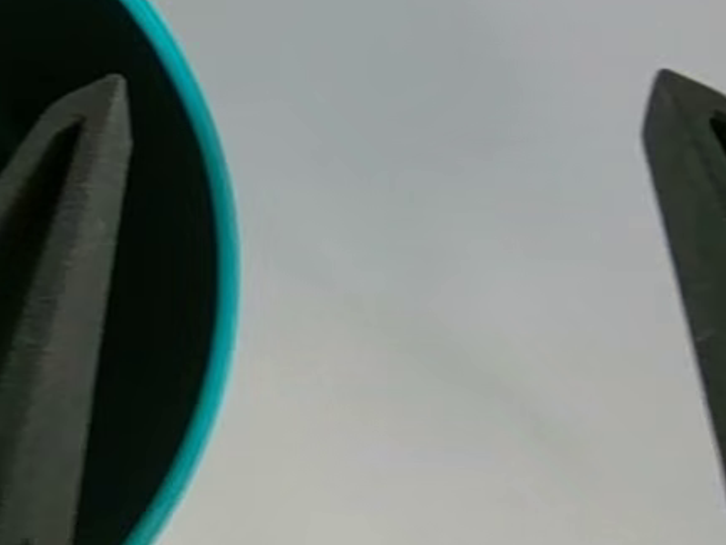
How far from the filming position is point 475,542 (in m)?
0.293

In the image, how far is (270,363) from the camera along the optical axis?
0.286 m

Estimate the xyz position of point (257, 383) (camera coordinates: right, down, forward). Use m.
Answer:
(-0.028, 0.029, 0.291)

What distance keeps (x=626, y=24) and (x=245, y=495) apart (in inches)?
6.57

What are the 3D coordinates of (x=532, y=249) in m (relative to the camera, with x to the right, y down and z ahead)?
(0.038, -0.006, 0.249)

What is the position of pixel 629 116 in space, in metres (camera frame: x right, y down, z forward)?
(0.055, -0.033, 0.230)

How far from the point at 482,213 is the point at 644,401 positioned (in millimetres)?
58

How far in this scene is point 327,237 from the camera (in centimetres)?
26.4

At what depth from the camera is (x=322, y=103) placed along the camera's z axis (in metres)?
0.248

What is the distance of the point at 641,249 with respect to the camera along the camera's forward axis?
0.242m

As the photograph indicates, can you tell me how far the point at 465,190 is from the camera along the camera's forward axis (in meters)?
0.247

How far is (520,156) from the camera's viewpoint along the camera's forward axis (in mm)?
240

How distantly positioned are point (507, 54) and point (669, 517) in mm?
119

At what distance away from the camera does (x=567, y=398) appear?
26.5cm

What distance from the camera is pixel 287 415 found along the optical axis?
293 mm

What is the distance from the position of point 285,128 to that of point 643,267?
8.6cm
